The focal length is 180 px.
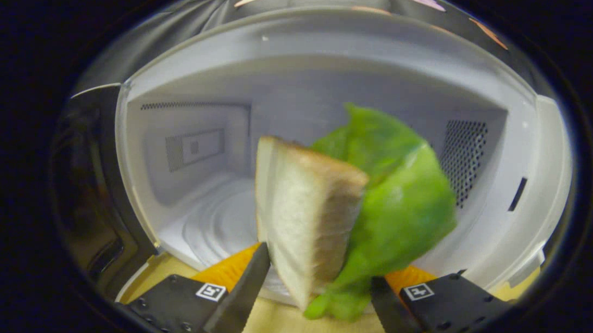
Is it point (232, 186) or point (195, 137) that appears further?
point (232, 186)

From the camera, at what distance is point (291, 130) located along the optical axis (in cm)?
39.0

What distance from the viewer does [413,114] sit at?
0.328 m

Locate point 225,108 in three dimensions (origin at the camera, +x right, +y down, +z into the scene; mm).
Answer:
(-131, -121, 289)

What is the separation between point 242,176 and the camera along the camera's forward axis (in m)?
0.316

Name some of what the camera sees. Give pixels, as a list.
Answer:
- boxy white microwave oven (345, 51)
- ribbed round glass turntable (220, 225)
- sandwich (345, 219)

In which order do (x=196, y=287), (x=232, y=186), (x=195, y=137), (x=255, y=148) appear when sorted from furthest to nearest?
(x=255, y=148), (x=232, y=186), (x=195, y=137), (x=196, y=287)

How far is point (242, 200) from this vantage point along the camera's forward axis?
0.791ft

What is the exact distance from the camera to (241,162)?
1.121ft

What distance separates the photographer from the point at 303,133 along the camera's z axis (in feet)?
1.311

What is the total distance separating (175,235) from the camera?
0.501ft

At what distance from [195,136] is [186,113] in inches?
1.75

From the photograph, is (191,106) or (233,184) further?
(233,184)

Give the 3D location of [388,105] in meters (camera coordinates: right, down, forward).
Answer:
(0.207, -0.165, 0.344)

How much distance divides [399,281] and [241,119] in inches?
14.74

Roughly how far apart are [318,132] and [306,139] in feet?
0.106

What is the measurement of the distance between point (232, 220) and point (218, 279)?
0.118 meters

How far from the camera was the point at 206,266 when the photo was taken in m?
0.124
